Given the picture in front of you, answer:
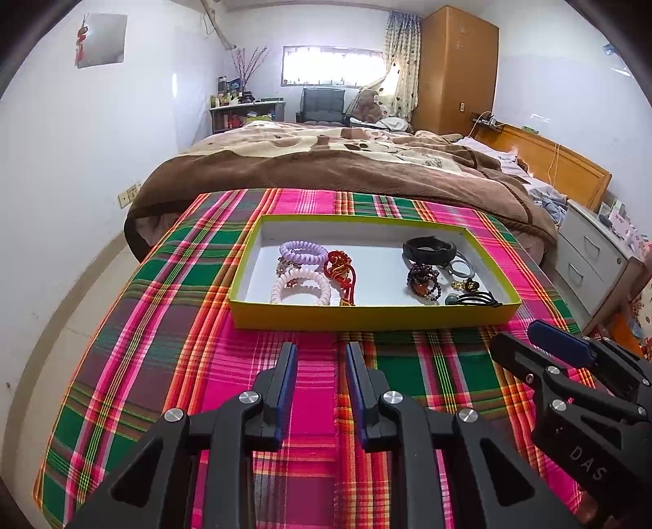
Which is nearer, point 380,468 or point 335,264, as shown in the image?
point 380,468

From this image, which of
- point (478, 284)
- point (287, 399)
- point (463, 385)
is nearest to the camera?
point (287, 399)

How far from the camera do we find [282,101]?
2.17 m

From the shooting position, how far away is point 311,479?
11.9 cm

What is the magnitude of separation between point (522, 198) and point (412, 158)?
0.53 meters

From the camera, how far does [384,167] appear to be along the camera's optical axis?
0.81m

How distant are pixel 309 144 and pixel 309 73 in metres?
2.16

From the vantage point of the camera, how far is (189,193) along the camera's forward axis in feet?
2.17

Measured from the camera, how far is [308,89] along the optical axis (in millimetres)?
2128

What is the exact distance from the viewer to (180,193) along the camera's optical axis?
65.8cm

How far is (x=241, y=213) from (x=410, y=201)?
304 mm

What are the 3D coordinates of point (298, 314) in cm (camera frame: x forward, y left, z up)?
(18.9, 1.9, -2.3)

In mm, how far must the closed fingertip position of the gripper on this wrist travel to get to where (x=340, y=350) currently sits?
68

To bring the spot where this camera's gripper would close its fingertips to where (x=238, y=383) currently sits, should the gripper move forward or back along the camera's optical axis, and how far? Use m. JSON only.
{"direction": "forward", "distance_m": 0.036}

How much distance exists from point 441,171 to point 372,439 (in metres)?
1.06

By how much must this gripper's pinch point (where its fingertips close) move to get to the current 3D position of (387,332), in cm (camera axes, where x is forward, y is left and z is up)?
(7.9, -5.6, -0.7)

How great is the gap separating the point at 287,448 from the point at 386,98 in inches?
120.25

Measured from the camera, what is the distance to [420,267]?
24.1cm

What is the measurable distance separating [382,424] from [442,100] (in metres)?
2.46

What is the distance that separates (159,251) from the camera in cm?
27.5

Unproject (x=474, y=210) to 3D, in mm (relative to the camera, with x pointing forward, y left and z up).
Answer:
(437, -316, 154)

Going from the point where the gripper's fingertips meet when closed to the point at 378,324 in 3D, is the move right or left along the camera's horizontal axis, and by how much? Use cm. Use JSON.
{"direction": "right", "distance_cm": 4.6}

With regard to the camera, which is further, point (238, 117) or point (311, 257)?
point (238, 117)

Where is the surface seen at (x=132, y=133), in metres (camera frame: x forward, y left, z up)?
(1.040, 1.239, 0.982)

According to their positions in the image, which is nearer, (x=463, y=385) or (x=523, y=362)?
(x=523, y=362)

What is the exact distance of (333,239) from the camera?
311 millimetres

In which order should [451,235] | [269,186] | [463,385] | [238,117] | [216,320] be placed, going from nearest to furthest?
[463,385] → [216,320] → [451,235] → [269,186] → [238,117]
